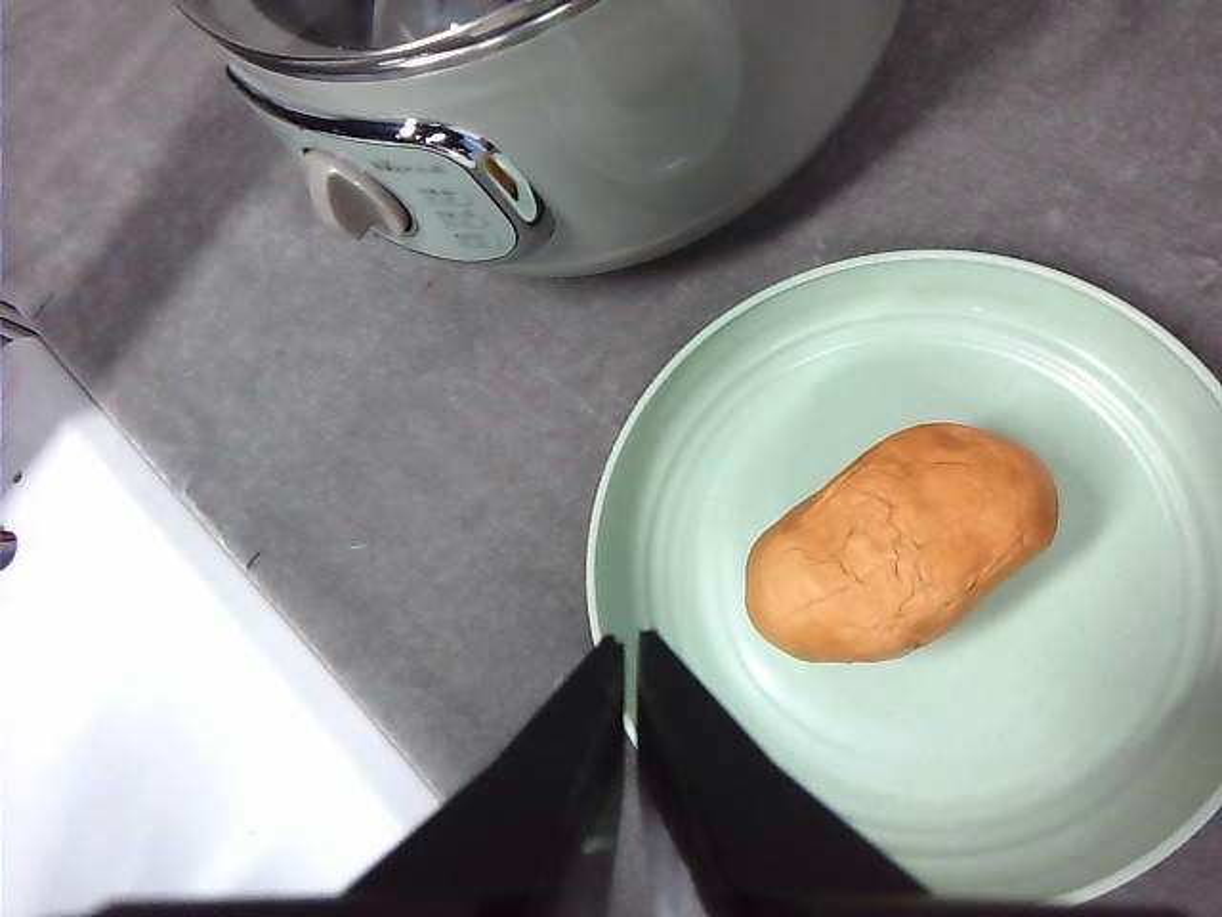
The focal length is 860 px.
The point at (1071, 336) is 0.015m above the tabletop.
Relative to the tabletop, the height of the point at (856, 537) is 0.057m.
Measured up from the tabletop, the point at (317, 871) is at 0.000m.
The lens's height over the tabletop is 0.295m.
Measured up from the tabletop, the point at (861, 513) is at 0.057m.
